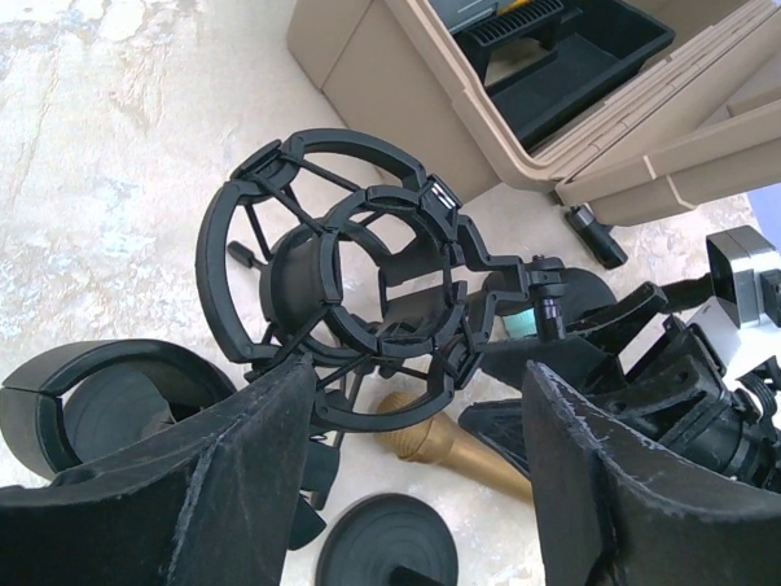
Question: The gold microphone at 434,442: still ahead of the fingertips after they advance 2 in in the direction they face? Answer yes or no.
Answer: Yes

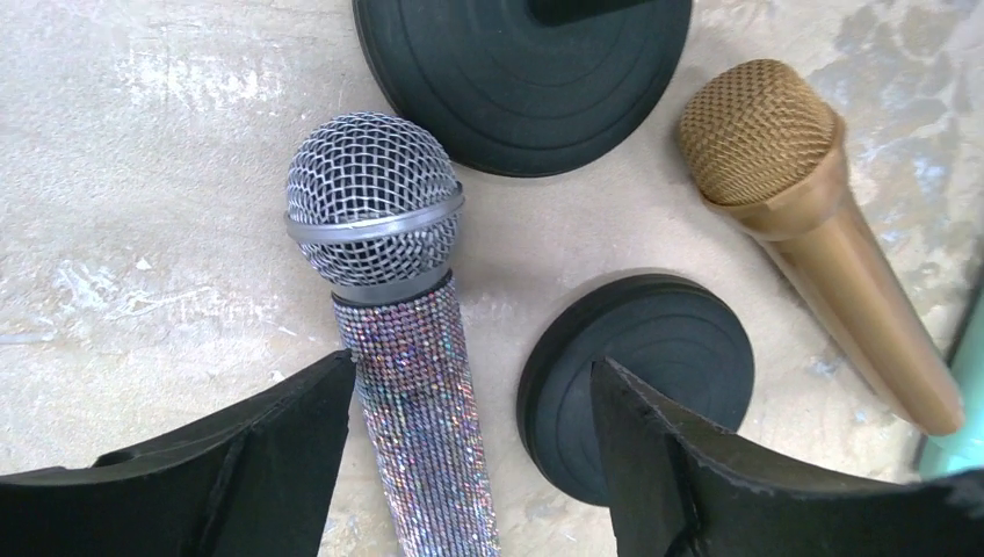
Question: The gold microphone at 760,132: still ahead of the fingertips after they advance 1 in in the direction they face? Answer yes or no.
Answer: Yes

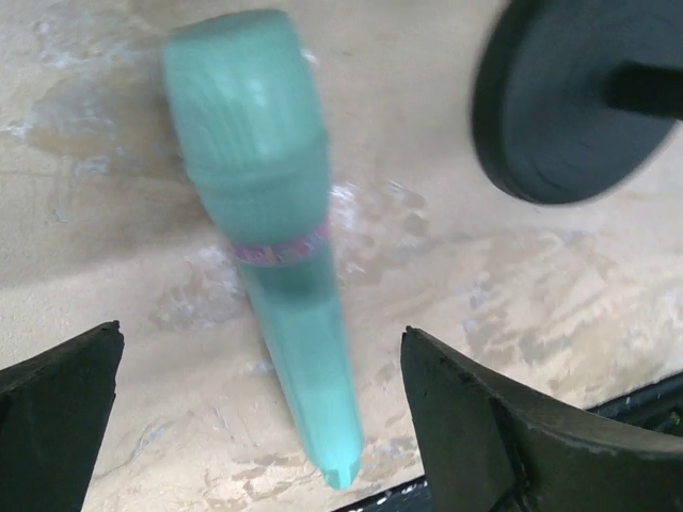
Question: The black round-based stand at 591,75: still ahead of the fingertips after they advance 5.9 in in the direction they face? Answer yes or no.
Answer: No

